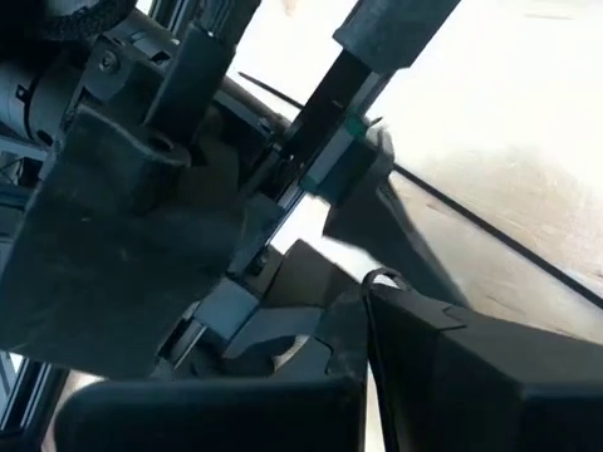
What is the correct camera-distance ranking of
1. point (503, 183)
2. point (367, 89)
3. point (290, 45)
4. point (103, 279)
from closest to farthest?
point (103, 279) < point (367, 89) < point (503, 183) < point (290, 45)

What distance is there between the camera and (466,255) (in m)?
0.19

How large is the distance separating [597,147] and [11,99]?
219 mm

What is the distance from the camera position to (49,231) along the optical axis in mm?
80

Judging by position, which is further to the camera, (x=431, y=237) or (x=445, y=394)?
(x=431, y=237)

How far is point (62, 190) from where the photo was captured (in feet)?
0.26

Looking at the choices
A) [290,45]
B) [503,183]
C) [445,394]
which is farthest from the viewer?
[290,45]

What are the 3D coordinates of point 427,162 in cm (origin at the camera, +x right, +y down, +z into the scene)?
(6.7, -3.3, 21.2)

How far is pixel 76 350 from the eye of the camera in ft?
0.29

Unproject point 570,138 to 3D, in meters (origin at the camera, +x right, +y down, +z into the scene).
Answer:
(0.116, -0.038, 0.168)

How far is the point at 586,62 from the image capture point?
0.17 meters

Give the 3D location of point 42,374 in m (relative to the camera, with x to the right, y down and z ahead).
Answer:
(-0.272, 0.157, 0.442)

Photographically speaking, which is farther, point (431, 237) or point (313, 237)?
point (313, 237)

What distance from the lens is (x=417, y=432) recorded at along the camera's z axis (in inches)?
2.77

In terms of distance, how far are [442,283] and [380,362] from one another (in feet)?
0.23

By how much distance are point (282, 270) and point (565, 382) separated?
13.5 cm

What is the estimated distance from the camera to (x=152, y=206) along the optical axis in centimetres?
8.3

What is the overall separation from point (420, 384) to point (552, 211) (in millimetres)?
136

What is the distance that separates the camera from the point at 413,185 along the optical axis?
0.21 metres

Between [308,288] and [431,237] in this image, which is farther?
[431,237]

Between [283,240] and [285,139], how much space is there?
143 millimetres

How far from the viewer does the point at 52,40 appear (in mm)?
136

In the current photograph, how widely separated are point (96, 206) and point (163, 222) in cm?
1.3
